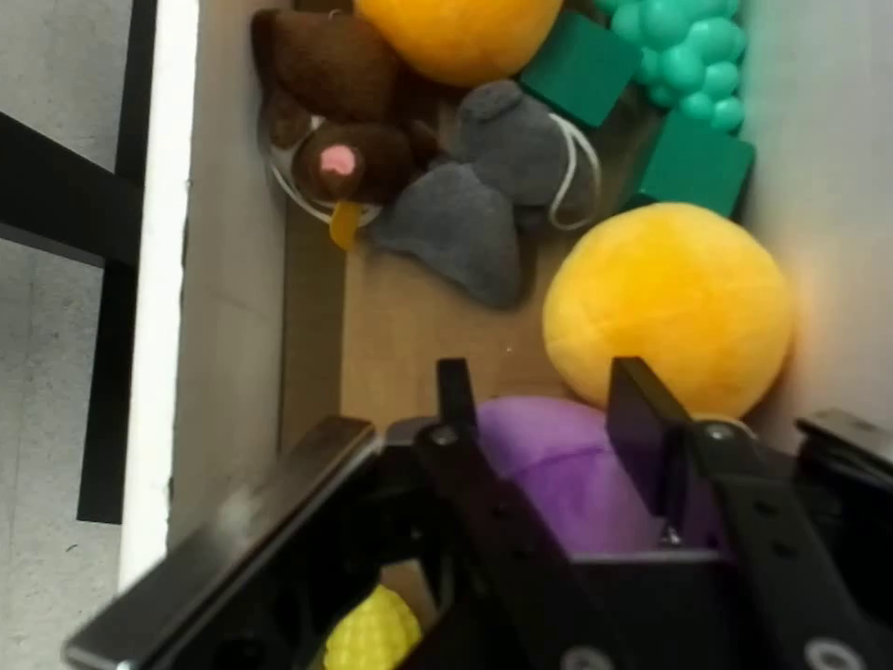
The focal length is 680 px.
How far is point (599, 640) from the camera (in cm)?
7.4
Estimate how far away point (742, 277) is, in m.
0.176
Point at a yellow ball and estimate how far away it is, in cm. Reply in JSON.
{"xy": [667, 306], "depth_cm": 17.5}
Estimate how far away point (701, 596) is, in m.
0.093
